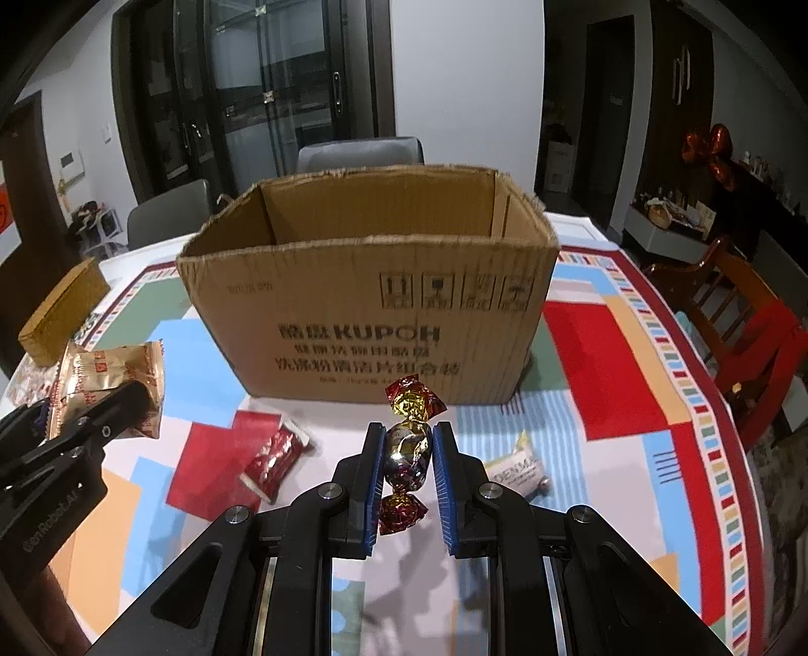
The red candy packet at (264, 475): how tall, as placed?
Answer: 18 mm
